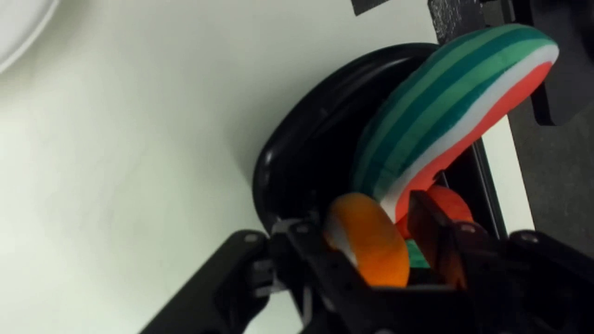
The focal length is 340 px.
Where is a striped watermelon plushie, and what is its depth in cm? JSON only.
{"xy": [417, 109], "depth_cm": 15.7}
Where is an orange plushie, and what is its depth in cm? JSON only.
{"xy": [371, 236], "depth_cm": 15.2}
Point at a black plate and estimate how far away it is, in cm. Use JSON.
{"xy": [268, 159], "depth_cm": 16.1}
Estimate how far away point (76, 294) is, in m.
0.159
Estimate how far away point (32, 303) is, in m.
0.152
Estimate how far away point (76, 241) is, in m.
0.156
